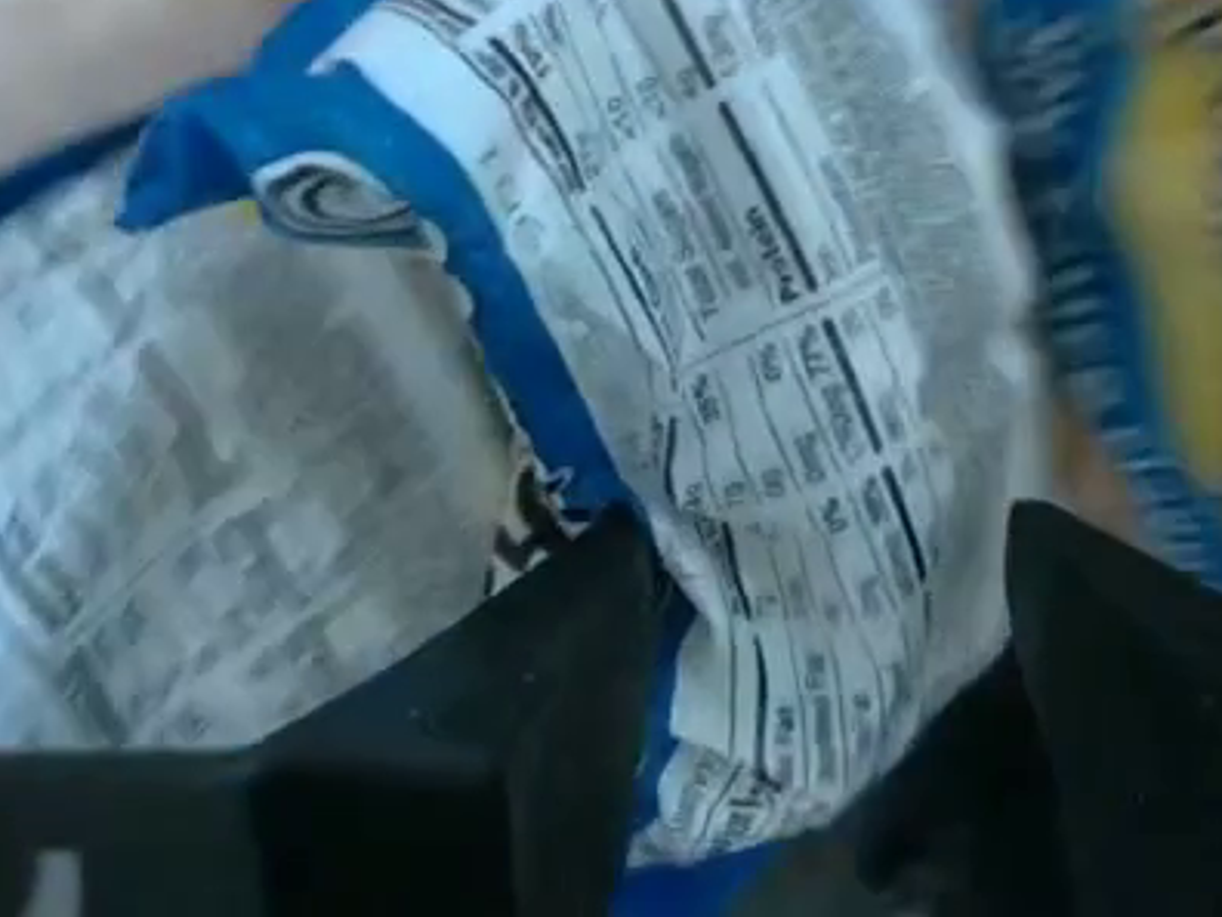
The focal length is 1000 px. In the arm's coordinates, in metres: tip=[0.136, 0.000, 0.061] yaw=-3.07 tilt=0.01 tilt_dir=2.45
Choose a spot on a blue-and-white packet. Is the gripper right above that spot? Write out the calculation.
Blue-and-white packet: pixel (757, 362)
Spot straight below the gripper: (843, 538)
Gap right in the picture: about -0.010 m
Gap up in the picture: about 0.021 m
Picture right, in the arm's axes = (cos(yaw), sin(yaw)) = (cos(-3.07), sin(-3.07)) = (-0.997, -0.072)
Picture up, in the arm's axes = (-sin(yaw), cos(yaw)) = (0.072, -0.997)
Move = gap right * picture right + gap up * picture up = -0.010 * (-0.997, -0.072) + 0.021 * (0.072, -0.997) = (0.011, -0.020) m
New position = tip + move = (0.136, 0.000) + (0.011, -0.020) = (0.147, -0.020) m
Length of the move = sqrt(0.011^2 + (-0.020)^2) = 0.023 m
Lined up (within 0.02 m)? 0.023 >= 0.02, so no
